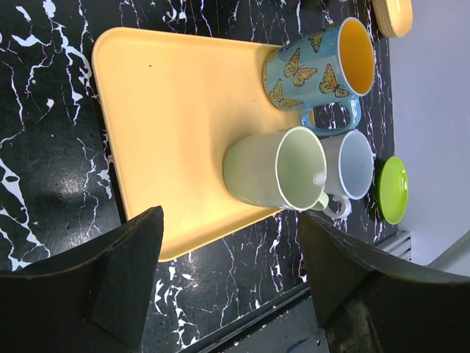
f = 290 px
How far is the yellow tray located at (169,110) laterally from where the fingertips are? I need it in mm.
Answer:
Left 68 millimetres
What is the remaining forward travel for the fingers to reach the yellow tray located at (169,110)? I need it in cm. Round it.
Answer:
16 centimetres
